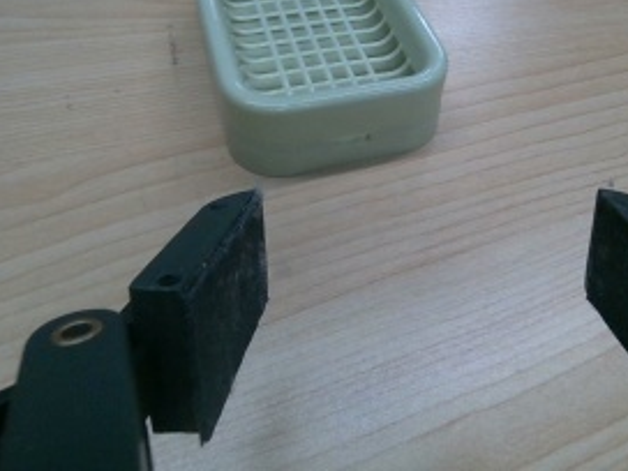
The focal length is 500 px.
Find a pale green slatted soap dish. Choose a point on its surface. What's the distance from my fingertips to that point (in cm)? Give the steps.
Where the fingertips would meet: pixel (417, 227), depth ≈ 11.4 cm
Pale green slatted soap dish: pixel (324, 49), depth ≈ 20.7 cm
Ahead = object depth - fingertip depth = 20.7 - 11.4 = 9.3 cm
Right of the fingertips ≈ -3.0 cm
Down from the fingertips ≈ -6.7 cm
Distance = sqrt(ahead^2 + right^2 + down^2) = sqrt(9.3^2 + (-3.0)^2 + (-6.7)^2) = 11.8 cm
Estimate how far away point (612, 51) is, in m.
0.257
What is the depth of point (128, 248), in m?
0.166
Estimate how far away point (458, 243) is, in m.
0.179
